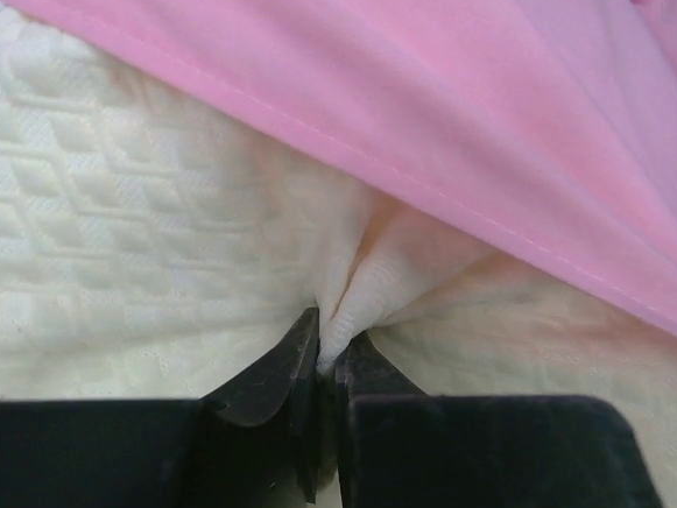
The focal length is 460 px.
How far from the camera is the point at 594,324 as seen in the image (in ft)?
0.544

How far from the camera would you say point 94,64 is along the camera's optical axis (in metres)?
0.135

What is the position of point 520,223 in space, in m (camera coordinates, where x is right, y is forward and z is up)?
(0.062, 0.153, 0.010)

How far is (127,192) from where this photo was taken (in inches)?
5.45

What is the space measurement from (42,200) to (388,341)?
0.115 meters

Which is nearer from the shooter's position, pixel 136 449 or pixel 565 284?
pixel 136 449

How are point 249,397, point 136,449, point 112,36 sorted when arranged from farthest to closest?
point 112,36
point 249,397
point 136,449

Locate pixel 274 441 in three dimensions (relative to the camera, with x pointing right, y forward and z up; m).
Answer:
(-0.008, 0.057, -0.024)

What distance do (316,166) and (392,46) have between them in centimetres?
4.3

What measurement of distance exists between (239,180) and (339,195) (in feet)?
0.103

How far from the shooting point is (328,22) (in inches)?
5.47

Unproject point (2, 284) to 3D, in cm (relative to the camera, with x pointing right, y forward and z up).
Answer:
(-10.1, 13.8, -0.9)

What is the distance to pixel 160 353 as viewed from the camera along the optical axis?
149 mm

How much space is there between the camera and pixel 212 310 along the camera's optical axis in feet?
0.488

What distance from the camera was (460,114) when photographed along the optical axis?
144 millimetres

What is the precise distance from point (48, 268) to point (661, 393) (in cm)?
22.0

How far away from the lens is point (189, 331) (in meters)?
0.150

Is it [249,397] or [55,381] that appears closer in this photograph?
[249,397]

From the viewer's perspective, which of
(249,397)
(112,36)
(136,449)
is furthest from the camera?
(112,36)

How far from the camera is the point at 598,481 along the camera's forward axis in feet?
0.096

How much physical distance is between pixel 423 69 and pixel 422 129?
18 millimetres

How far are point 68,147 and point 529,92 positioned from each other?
5.74 inches

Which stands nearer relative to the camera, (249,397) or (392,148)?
(249,397)
